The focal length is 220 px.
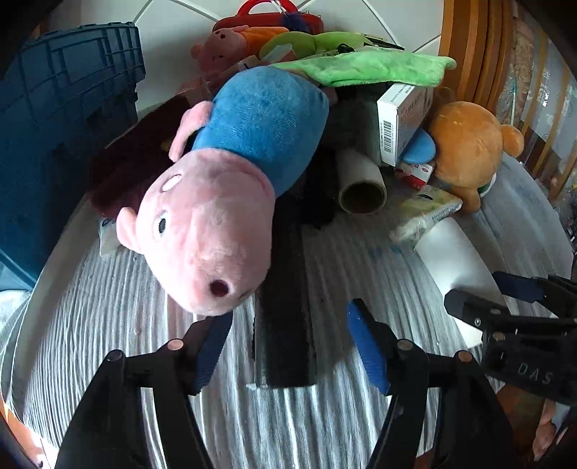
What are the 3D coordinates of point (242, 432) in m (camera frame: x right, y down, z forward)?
(-0.031, 0.126, 0.106)

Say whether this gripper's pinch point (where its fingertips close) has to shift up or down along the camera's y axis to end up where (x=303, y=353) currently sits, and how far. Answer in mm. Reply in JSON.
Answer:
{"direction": "down", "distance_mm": 31}

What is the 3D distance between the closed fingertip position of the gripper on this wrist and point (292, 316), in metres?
0.012

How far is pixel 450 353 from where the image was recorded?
0.430 feet

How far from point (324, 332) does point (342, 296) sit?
3.3cm

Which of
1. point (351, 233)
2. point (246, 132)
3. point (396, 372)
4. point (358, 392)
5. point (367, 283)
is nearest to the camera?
point (396, 372)

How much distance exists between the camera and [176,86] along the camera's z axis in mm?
539

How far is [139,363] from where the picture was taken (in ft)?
0.204

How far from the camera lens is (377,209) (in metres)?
0.193

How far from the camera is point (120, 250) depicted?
19.3 cm

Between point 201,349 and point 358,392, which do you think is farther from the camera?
point 358,392

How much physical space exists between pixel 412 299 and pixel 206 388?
17.7 cm

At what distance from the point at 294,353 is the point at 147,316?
12.8 cm

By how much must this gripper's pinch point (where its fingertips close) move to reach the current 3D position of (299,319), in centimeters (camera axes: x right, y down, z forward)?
(0.8, 1.3, 0.2)

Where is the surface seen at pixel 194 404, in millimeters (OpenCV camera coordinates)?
(-65, 113, 115)

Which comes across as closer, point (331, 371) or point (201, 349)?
point (201, 349)

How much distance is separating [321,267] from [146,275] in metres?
0.163

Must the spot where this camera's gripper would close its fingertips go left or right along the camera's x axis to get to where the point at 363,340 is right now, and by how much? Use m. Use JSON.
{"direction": "right", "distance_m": 0.035}

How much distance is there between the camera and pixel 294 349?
121mm

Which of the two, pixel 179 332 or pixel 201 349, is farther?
pixel 179 332

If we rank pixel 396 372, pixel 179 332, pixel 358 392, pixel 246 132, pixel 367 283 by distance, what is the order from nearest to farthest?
1. pixel 396 372
2. pixel 246 132
3. pixel 358 392
4. pixel 179 332
5. pixel 367 283

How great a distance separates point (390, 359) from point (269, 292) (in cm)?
9.0

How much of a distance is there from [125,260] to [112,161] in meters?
0.106

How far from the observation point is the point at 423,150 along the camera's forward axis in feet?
0.579

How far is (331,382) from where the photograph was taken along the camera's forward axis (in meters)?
0.128

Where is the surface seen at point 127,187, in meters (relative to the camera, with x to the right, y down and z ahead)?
(-0.164, -0.058, 0.177)

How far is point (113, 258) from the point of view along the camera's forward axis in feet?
0.614
